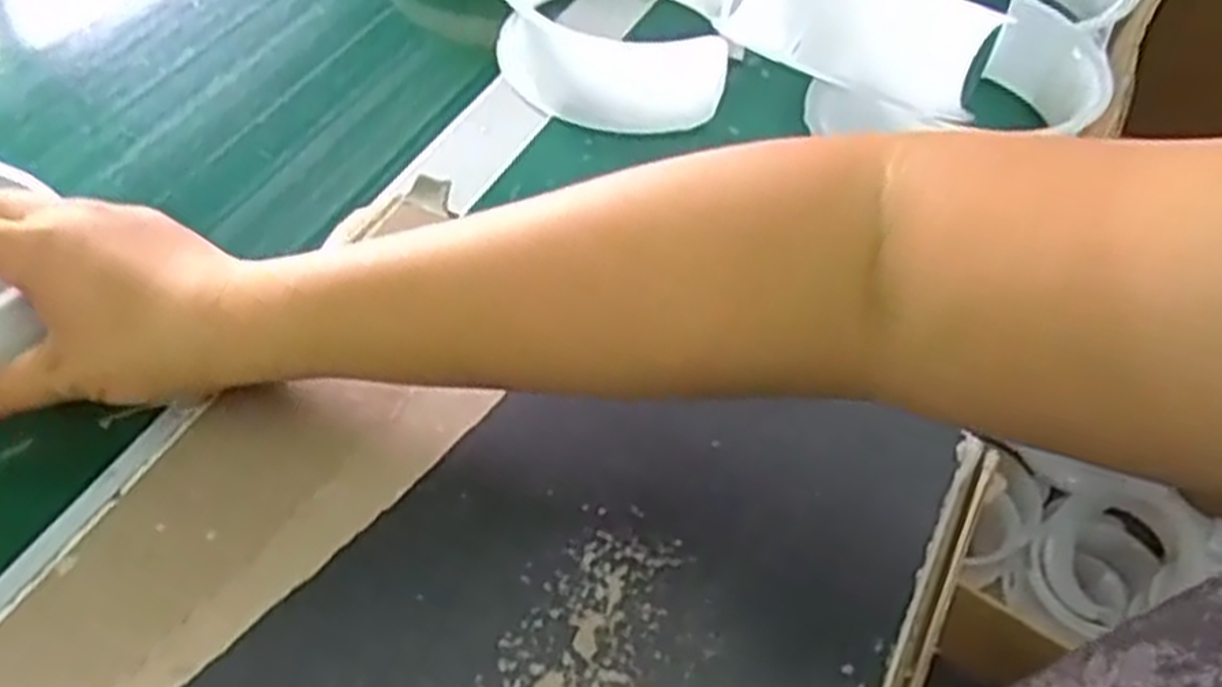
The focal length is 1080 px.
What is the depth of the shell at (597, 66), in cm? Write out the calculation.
Edge pixels: (497, 61), (725, 86)
True size ≈ 11.9 cm
Size in the image = √((725 − 497)² + (86 − 61)²) = 229 px
Depth = focal length × true size / size in the image = 1080 × 11.9 / 229 = 56.1 cm
